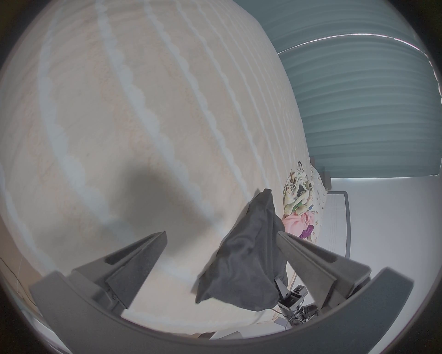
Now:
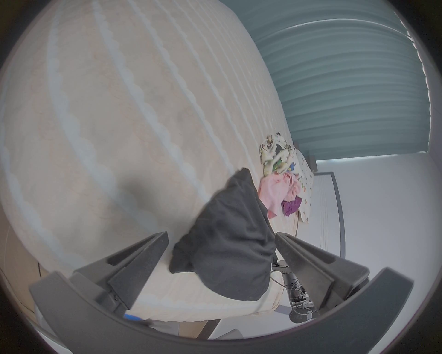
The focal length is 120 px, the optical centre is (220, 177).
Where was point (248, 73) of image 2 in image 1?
[278, 106]
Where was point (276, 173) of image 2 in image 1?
[295, 213]
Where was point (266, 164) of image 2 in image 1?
[287, 205]
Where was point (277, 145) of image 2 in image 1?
[300, 186]
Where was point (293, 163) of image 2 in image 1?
[311, 205]
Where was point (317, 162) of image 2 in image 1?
[331, 179]
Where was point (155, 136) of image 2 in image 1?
[214, 229]
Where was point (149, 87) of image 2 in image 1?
[205, 181]
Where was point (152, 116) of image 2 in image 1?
[211, 212]
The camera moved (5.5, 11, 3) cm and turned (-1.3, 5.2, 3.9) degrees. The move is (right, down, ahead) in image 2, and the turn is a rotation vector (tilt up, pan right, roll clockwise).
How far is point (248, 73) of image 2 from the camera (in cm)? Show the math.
Same point in image 1: (278, 106)
Lens distortion: too large to triangulate
Depth ≈ 36.6 cm
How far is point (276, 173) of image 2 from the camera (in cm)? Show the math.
Same point in image 1: (295, 213)
Lens distortion: too large to triangulate
Depth ≈ 34.6 cm
